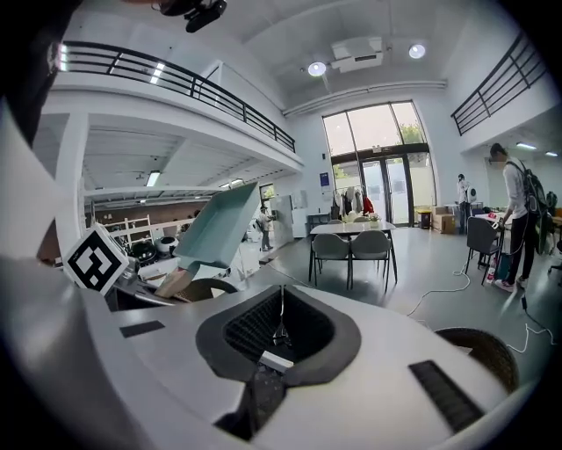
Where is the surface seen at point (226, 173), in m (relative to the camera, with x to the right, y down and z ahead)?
(-1.885, -1.632, 4.198)

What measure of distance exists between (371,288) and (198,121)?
3.382 metres

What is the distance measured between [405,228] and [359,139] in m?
3.457

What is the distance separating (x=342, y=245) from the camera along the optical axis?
4.820ft

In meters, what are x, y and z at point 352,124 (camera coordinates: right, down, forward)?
(2.609, -3.600, 3.941)

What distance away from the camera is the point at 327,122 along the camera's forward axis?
438.9 cm

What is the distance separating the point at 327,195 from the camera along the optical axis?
456.9cm

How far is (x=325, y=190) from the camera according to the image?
4.597 meters

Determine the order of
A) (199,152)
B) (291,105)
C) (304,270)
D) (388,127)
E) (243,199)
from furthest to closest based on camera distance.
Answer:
(291,105) > (388,127) > (199,152) > (304,270) > (243,199)

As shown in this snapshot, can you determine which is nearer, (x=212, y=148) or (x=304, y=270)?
(x=304, y=270)

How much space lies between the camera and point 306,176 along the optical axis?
4876 millimetres

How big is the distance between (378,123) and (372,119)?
0.261m

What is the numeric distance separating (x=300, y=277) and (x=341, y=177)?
3901 millimetres

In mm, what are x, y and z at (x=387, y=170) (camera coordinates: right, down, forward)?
(3583, -1744, 3650)

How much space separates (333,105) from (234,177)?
189.30 inches

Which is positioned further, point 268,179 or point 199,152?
point 268,179

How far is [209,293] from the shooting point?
0.943m

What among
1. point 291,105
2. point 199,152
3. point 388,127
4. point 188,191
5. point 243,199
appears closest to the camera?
point 243,199

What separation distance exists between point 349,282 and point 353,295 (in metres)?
0.228

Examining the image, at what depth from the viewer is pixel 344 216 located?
415.0 cm

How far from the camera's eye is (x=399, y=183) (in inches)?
138.54

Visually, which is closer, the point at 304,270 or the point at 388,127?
the point at 304,270

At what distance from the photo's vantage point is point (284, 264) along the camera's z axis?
270.7cm
